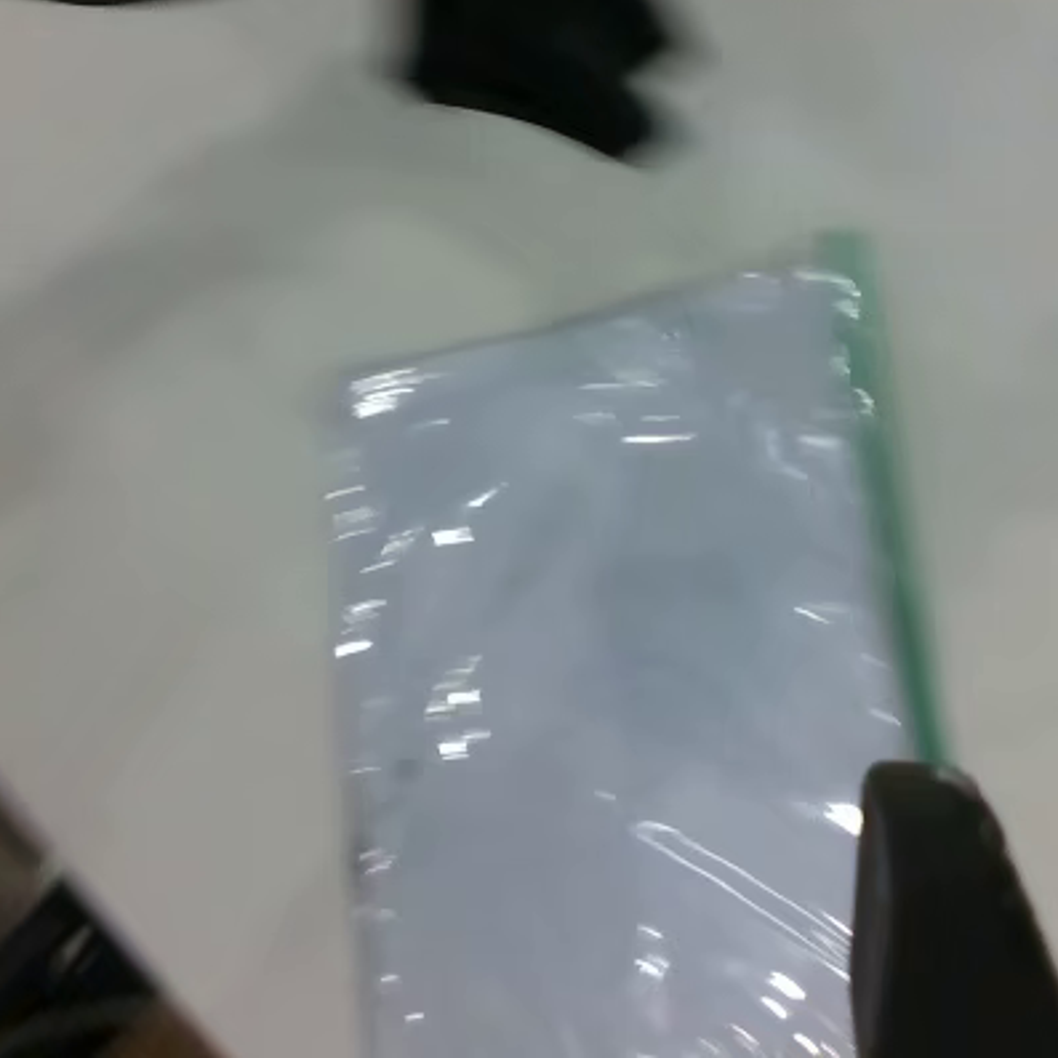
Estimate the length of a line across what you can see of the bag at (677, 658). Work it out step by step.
True size ≈ 23.1 cm
Opposite edges: (336, 684), (915, 640)
Size in pixels = √((915 - 336)² + (684 - 640)²) = 581 px
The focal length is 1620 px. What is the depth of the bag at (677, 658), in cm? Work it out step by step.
Distance from the camera = focal length · true size / size in pixels = 1620 · 23.1 / 581 = 64.4 cm
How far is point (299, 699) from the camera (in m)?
0.66
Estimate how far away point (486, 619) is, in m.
0.66
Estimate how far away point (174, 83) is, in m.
0.78
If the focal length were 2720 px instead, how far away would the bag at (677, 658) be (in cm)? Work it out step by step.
Distance from the camera = focal length · true size / size in pixels = 2720 · 23.1 / 581 = 108.1 cm
